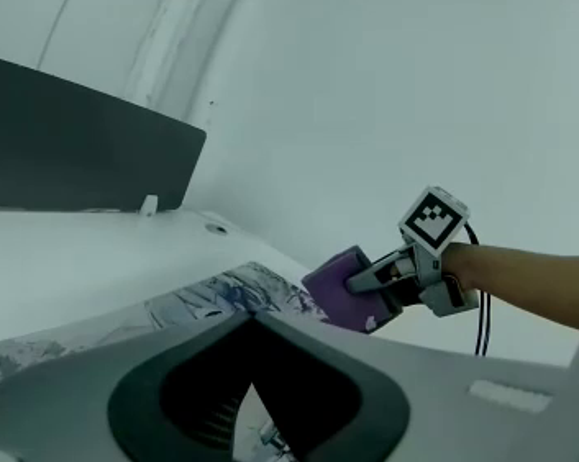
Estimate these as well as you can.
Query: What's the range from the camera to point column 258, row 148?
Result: 76.4 cm.
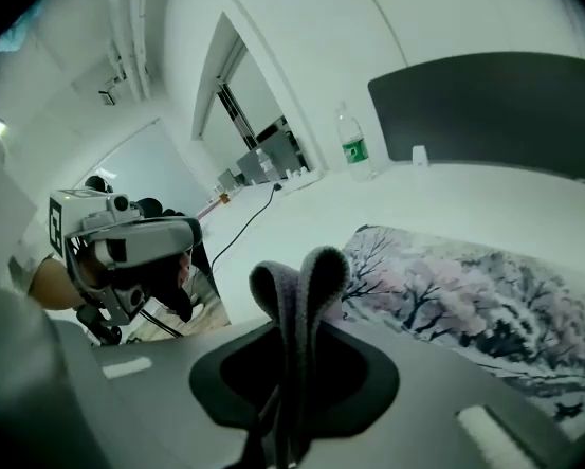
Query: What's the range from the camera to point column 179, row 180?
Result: 222.8 cm.
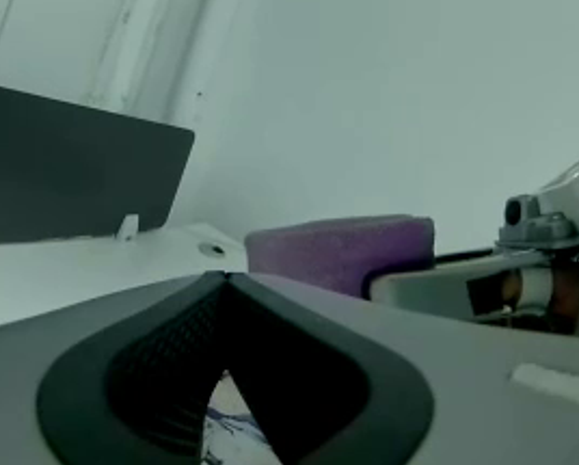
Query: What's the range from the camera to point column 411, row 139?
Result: 71.6 cm.
